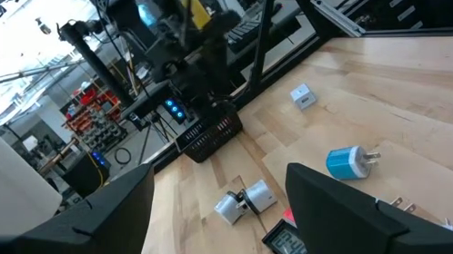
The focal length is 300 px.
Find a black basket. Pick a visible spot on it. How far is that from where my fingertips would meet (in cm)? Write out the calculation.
Where the fingertips would meet: pixel (221, 174), depth ≈ 11.0 cm
Black basket: pixel (215, 129), depth ≈ 61.6 cm
Ahead = object depth - fingertip depth = 61.6 - 11.0 = 50.6 cm
Right of the fingertips ≈ 3.3 cm
Down from the fingertips ≈ -0.5 cm
Distance = √(ahead² + right² + down²) = √(50.6² + 3.3² + (-0.5)²) = 50.7 cm
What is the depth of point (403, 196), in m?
0.266
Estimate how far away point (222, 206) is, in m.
0.400
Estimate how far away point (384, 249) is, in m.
0.059
